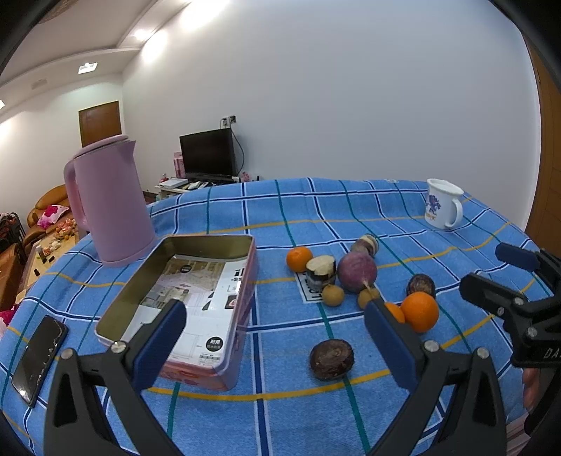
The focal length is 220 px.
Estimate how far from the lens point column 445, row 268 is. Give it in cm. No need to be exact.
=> 27
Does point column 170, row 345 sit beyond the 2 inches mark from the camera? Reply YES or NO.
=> YES
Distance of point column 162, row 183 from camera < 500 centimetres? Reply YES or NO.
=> YES
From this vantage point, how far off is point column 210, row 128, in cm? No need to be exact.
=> 189
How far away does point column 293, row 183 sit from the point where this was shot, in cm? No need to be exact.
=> 48
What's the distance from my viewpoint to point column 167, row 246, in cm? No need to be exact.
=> 31
